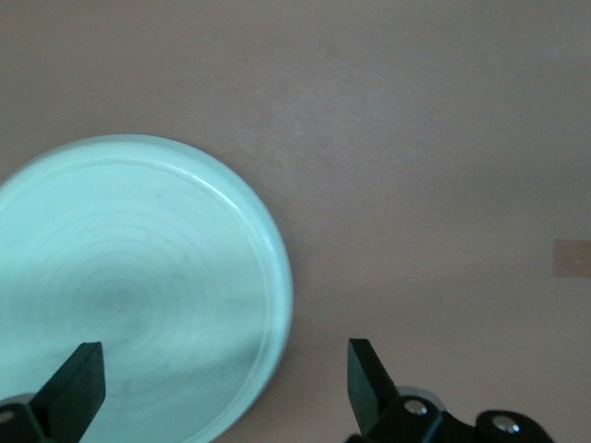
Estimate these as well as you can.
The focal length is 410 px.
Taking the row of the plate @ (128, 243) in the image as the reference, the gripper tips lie below it.
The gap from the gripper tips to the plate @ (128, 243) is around 8 cm.
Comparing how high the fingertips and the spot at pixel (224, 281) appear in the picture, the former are lower.
